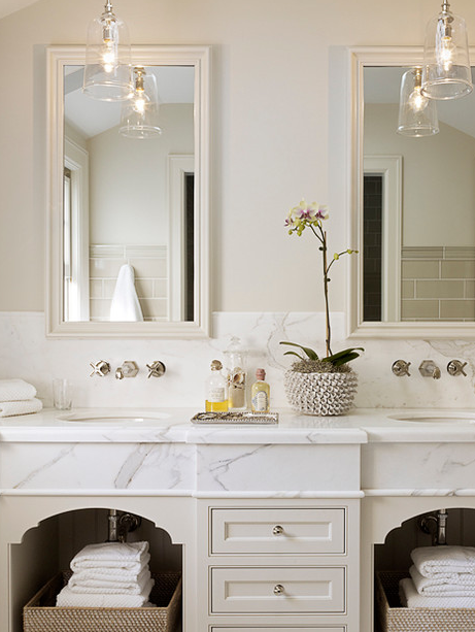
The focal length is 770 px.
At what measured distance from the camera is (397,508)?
2.37m

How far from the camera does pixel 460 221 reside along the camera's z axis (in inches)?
109

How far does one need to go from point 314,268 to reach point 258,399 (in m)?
0.53

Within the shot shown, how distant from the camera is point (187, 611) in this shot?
241cm

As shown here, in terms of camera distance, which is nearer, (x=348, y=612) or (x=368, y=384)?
(x=348, y=612)

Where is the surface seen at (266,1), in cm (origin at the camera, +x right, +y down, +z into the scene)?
(11, -117, 282)

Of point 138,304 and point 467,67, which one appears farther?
point 138,304

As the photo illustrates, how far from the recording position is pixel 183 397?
2.89 metres

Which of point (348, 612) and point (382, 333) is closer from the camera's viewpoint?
point (348, 612)

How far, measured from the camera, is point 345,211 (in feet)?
9.21

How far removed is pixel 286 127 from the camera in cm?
283

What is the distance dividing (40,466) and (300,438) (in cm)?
80

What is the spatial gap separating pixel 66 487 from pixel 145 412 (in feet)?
1.49

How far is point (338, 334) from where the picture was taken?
283cm

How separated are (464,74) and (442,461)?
122cm

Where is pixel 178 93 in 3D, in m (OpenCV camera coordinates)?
(-0.22, -0.82, 2.83)

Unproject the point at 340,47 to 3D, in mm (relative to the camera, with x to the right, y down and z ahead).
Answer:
(382, -994, 2808)

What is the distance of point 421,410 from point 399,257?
1.86ft

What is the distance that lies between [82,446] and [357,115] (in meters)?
1.49

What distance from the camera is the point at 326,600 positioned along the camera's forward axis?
2366 millimetres

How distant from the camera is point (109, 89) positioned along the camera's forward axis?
2.53m
